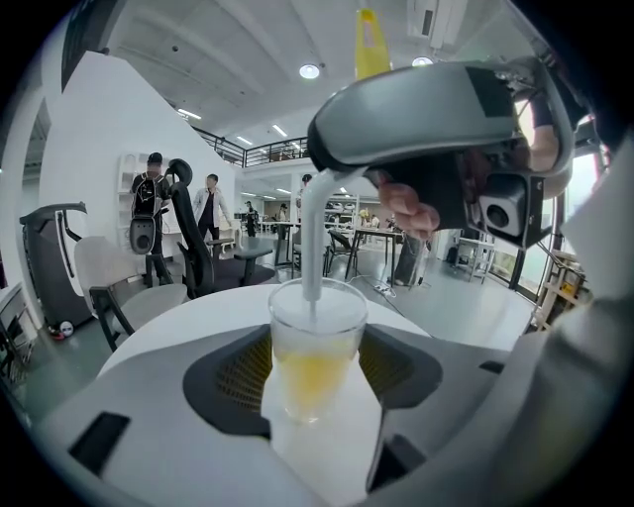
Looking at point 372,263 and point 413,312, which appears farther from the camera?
point 372,263

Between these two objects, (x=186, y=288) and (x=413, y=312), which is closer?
(x=186, y=288)

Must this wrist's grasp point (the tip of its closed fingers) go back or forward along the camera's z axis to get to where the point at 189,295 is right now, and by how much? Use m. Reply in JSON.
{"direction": "forward", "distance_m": 0.600}

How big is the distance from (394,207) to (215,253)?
4.518 feet

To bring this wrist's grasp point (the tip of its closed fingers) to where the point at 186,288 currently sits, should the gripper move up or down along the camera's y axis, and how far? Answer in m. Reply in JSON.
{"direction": "down", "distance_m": 0.154}

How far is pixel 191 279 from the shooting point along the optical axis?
70.9 centimetres

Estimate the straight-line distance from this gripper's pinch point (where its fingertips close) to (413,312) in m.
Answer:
1.66

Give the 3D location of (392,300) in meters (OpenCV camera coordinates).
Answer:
(0.866, 0.547, 1.556)

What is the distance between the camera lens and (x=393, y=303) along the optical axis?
1.49 meters

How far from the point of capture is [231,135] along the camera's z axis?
5.12 meters

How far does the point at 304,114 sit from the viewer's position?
446.9cm

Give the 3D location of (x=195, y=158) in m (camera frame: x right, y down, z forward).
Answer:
(-2.364, -1.836, 2.150)

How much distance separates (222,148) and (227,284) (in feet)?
19.64

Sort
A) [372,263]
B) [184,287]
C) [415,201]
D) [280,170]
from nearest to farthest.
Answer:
[415,201] → [184,287] → [372,263] → [280,170]

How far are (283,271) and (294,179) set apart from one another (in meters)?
3.46

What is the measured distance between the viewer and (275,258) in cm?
249.6

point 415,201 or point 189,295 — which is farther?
point 189,295

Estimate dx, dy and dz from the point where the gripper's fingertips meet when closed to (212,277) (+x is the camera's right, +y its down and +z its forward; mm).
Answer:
(-567, 81, 592)

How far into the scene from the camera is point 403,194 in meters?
0.08

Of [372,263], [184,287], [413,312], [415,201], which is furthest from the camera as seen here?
[372,263]

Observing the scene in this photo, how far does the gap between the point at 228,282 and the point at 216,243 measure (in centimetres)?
48.6

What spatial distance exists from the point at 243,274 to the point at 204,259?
0.29 meters

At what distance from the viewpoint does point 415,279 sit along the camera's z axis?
182.0 centimetres

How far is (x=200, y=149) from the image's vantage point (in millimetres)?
2196

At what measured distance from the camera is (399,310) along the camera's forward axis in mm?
1357

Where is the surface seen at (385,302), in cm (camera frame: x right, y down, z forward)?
(75.4, 54.7, 150.6)

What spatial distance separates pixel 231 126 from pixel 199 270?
7.56 metres
